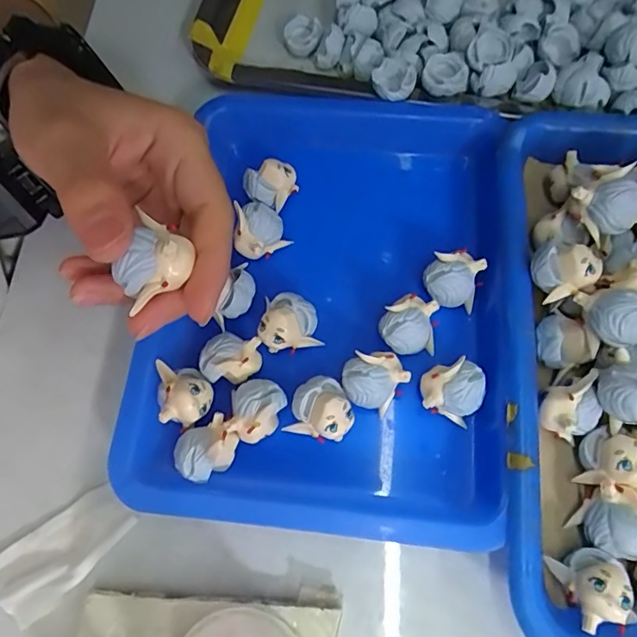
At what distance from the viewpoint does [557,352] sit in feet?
0.71

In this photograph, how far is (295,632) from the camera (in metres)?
0.20

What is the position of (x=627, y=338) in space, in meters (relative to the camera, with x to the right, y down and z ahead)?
(0.127, 0.008, 0.199)

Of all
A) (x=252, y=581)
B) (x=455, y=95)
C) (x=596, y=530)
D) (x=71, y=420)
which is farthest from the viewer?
(x=455, y=95)

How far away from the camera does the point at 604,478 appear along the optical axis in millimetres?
201

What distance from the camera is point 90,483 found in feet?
0.77

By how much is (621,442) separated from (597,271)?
73 millimetres

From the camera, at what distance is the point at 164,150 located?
18.1 cm

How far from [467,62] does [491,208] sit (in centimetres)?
8.4

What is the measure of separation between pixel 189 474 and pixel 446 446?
11.5cm

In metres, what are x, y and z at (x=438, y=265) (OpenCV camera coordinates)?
(0.057, -0.026, 0.233)

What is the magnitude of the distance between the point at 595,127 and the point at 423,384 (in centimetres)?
16.5

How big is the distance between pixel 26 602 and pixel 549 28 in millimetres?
395

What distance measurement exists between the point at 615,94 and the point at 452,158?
0.10 metres

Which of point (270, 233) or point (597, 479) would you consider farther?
point (270, 233)

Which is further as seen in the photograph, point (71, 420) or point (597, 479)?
point (71, 420)

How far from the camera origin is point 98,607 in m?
0.21

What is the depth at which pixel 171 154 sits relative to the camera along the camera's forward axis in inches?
7.13

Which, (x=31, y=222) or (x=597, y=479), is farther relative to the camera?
(x=31, y=222)

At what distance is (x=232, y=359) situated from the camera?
0.22m

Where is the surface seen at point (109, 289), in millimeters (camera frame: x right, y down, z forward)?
(-76, -11, 180)

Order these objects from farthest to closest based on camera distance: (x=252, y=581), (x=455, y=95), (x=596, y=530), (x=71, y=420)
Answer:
(x=455, y=95) > (x=71, y=420) > (x=252, y=581) > (x=596, y=530)

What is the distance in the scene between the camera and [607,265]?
0.22 m
